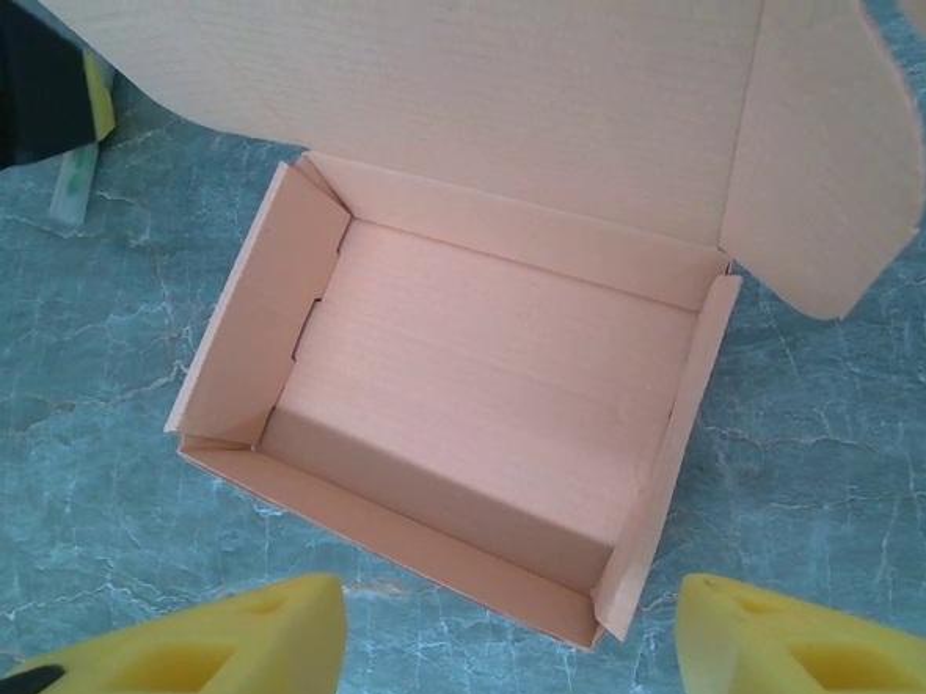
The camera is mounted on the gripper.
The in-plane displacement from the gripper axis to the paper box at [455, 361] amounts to 1.9 centimetres to the left and 2.2 centimetres down.
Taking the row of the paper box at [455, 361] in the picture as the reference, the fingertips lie below it.
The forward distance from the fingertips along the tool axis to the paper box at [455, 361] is 13.3 centimetres.
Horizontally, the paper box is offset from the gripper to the left.
